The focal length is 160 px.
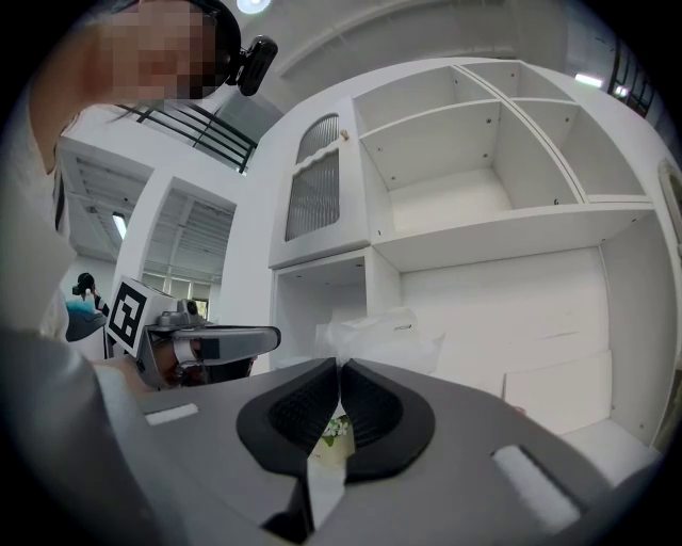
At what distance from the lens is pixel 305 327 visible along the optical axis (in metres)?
0.477

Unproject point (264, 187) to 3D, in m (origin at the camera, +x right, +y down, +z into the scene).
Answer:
(-0.660, -0.745, 1.197)

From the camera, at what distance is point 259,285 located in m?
0.927

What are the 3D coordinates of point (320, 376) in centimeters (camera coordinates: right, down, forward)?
(-1.3, 6.0, 8.5)

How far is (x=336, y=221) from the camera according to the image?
12.85 inches

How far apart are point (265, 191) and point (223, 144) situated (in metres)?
1.576

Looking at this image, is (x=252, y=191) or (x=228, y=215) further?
(x=228, y=215)

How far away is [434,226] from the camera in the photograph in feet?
0.760

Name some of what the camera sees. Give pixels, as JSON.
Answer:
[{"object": "pack", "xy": [384, 336]}]

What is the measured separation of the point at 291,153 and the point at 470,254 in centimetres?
68.1

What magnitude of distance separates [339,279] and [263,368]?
69.6cm

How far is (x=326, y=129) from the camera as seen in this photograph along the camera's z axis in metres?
0.433

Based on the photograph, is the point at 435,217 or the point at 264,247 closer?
the point at 435,217

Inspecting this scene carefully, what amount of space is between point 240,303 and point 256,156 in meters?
1.907

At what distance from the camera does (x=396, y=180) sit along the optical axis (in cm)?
50.0

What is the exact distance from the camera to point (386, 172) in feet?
1.536

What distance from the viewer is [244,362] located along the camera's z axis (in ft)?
0.511

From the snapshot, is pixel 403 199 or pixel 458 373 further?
pixel 403 199
